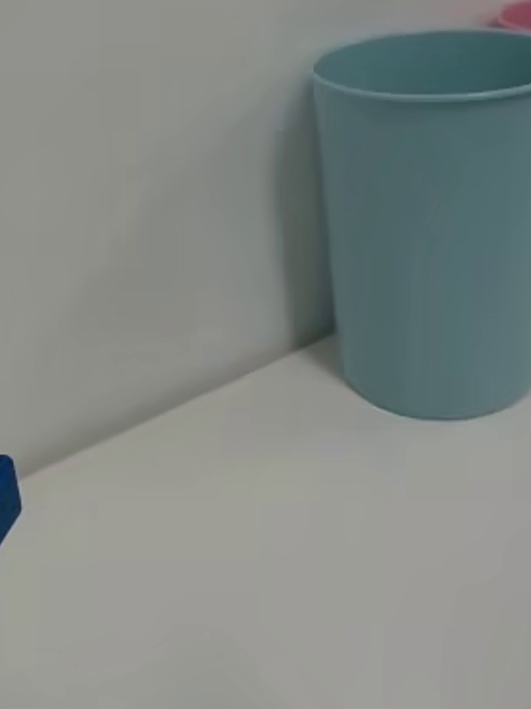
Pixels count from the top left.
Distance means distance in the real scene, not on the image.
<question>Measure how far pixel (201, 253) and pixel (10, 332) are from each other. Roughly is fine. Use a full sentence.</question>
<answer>From pixel (201, 253) to pixel (10, 332) it is 13 cm.</answer>
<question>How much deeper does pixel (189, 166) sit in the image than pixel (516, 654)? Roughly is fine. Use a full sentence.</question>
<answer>Pixel (189, 166) is more remote from the camera than pixel (516, 654) by 11 cm.</answer>
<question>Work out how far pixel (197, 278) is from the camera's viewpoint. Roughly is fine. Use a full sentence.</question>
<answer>In this image, the depth of pixel (197, 278) is roughly 52 cm.</answer>
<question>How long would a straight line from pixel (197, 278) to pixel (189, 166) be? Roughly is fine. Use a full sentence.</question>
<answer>In the real scene, pixel (197, 278) and pixel (189, 166) are separated by 8 cm, point to point.</answer>
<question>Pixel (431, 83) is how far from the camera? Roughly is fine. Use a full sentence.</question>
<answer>From the lens, pixel (431, 83) is about 51 cm away.</answer>
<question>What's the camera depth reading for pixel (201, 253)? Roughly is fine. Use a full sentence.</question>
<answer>The depth of pixel (201, 253) is 51 cm.</answer>
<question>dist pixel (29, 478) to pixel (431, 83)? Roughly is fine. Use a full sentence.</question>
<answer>The estimated distance from pixel (431, 83) to pixel (29, 478) is 38 cm.</answer>
